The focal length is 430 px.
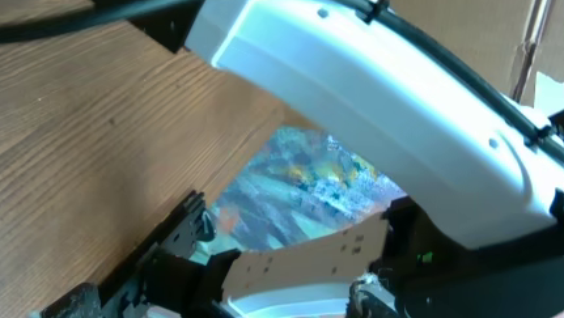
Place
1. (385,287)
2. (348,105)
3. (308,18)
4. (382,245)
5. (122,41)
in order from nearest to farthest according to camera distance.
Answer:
(308,18) < (348,105) < (385,287) < (382,245) < (122,41)

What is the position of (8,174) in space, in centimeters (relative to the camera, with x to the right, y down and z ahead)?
(-22.6, 1.3, 32.6)

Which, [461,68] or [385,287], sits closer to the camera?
[461,68]

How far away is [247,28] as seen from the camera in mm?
181

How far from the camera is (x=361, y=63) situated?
0.18 metres

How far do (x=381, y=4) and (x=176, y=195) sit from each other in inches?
17.92

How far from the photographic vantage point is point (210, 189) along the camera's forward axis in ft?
2.25

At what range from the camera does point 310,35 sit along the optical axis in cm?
18.0

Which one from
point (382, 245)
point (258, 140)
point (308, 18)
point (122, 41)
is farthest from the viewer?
point (258, 140)

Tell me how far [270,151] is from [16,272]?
75.8 cm

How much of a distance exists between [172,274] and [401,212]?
284 mm

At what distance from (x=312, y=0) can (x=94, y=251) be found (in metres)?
0.38

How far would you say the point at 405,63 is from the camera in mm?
192

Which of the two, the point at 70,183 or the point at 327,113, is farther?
the point at 70,183

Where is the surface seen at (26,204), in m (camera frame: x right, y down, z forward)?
(-0.223, 0.040, 0.348)

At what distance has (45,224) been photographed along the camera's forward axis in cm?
37.0

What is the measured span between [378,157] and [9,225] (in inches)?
12.08

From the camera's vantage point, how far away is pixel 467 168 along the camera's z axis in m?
0.21

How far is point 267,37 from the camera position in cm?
18.3

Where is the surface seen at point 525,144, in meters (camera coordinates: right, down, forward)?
(0.113, -0.007, 0.214)

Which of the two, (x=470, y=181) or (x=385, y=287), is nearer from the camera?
(x=470, y=181)

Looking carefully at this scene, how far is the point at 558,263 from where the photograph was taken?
0.676ft

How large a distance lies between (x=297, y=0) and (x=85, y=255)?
372 millimetres
